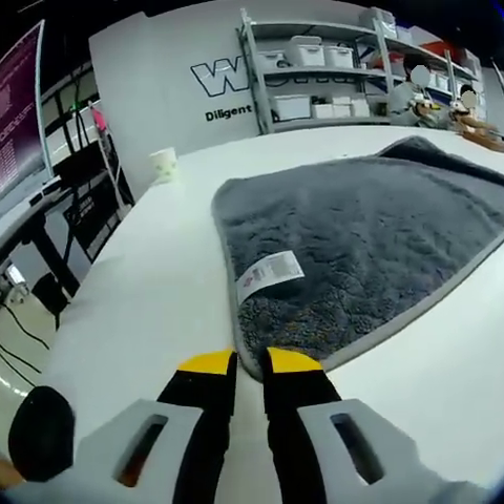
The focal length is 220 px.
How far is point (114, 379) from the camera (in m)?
0.123
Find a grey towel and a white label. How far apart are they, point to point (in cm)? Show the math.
Grey towel: at (368, 226), depth ≈ 19.4 cm
White label: at (270, 271), depth ≈ 17.3 cm
Offset across the image ≈ 10.9 cm
Depth offset = 19.4 - 17.3 = 2.1 cm
Distance = √(offset across the image² + depth offset²) = √(10.9² + 2.1²) = 11.1 cm
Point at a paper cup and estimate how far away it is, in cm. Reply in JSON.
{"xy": [162, 165], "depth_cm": 50.6}
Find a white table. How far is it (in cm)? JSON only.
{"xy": [158, 284], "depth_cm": 20.4}
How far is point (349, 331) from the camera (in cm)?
12.0
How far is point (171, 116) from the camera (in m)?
2.081
